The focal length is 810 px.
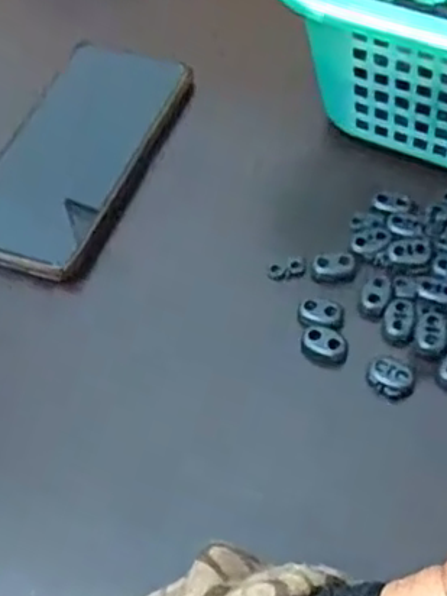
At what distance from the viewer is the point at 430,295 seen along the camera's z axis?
38.2cm

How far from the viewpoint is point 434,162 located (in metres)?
0.424

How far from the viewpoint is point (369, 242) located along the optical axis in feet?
1.332

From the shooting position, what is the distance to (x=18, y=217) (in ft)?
1.395

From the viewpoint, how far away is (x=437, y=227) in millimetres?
406

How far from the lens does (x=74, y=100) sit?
0.470m

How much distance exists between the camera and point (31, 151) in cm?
44.8

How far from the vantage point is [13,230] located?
0.421 m

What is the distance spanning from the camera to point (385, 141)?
1.418 ft
